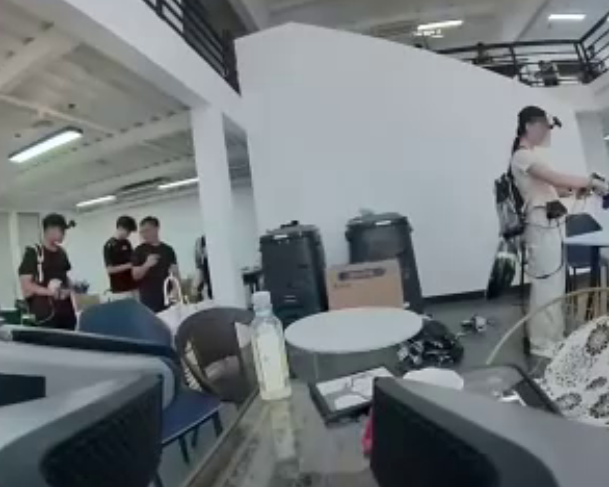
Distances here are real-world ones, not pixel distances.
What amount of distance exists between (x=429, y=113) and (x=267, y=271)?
8.048 ft

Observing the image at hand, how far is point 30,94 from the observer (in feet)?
6.50

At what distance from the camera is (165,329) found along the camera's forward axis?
127.4 centimetres

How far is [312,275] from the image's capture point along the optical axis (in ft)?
9.23

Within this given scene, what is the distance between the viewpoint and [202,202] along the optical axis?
280.0cm

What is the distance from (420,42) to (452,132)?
4.64 metres

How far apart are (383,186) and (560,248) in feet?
6.44

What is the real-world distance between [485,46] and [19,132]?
22.505 ft

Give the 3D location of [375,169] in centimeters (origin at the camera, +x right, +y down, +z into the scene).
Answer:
(78.2, -80.3, 337.5)

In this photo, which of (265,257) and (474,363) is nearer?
(474,363)

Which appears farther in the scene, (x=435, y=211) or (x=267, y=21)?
(x=267, y=21)

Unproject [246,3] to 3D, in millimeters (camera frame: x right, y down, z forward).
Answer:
(-876, -3957, 4307)

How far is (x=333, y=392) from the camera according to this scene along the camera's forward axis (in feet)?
2.15

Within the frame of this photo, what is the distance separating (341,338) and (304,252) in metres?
1.84

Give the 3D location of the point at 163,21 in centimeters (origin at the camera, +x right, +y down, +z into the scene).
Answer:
(-111.2, -180.4, 204.7)

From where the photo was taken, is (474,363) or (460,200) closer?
(474,363)

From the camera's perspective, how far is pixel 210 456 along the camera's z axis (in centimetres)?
48.1

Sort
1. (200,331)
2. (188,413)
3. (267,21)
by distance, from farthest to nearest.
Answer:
(267,21) > (200,331) > (188,413)

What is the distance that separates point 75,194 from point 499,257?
21.302 feet

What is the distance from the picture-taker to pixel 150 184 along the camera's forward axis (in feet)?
17.07

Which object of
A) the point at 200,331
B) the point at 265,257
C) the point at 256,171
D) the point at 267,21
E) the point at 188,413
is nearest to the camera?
the point at 188,413

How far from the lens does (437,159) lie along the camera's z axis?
326.7 cm

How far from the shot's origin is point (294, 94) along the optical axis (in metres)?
3.48
